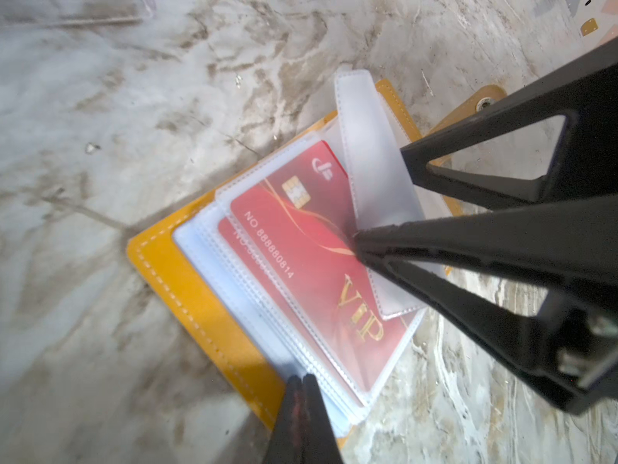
**Question:** Which is the closer of the two, the spot at pixel (599, 18) or the spot at pixel (9, 430)?
[a] the spot at pixel (599, 18)
[b] the spot at pixel (9, 430)
**Answer:** b

**Question:** hey which is further back, the spot at pixel (486, 222) or the spot at pixel (304, 69)
[a] the spot at pixel (486, 222)
[b] the spot at pixel (304, 69)
**Answer:** b

**Question:** Tell me the distance from the viewpoint to the spot at pixel (236, 36).
[a] 12 cm
[b] 8 cm
**Answer:** a

**Question:** What's the camera depth reading for the spot at pixel (544, 437)?
[a] 37 cm
[b] 8 cm
[c] 17 cm
**Answer:** c

